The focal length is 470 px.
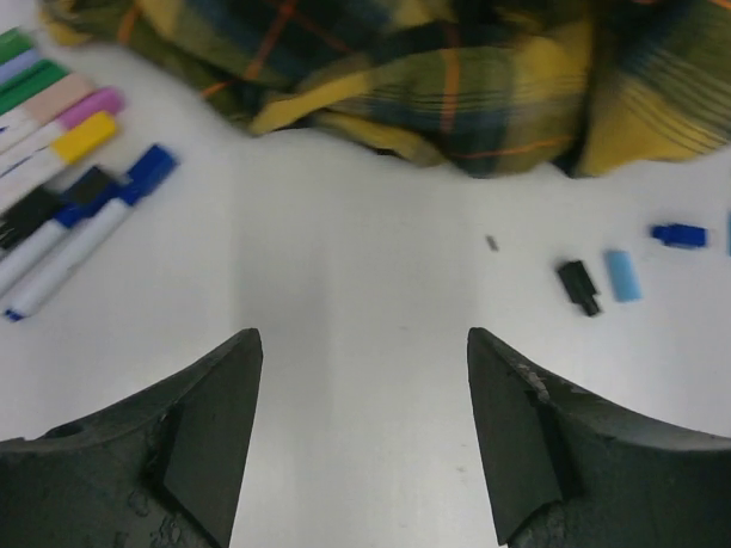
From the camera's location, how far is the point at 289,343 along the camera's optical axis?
0.779 ft

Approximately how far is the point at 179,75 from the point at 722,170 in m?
0.347

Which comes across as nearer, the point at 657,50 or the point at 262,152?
the point at 657,50

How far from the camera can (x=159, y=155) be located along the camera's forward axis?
0.226 meters

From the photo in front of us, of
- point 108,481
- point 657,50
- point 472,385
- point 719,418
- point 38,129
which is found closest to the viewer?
point 108,481

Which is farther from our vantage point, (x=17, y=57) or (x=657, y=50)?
(x=17, y=57)

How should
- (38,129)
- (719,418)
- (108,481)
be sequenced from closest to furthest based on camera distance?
(108,481) → (38,129) → (719,418)

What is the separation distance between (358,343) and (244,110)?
13.0 centimetres

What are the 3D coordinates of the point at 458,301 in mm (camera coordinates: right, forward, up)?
(52, 260, -15)

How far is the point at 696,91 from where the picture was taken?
18.9cm

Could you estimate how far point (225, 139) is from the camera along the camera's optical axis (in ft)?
0.806

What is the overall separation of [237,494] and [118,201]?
16.1cm

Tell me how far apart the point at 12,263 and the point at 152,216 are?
6.3 cm

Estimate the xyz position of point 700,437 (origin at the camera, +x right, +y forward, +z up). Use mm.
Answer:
(50, 68, -25)

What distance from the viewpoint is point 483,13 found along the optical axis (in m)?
0.228

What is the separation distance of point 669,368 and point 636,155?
0.144 metres

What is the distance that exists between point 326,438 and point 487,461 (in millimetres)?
127

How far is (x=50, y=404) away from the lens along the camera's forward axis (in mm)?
211

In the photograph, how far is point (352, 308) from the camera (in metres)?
0.247

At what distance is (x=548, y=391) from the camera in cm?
9.3

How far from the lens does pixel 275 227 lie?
245mm

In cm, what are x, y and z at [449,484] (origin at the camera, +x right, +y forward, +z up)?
(4.4, 24.3, -11.1)

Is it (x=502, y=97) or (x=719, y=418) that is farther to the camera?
(x=719, y=418)
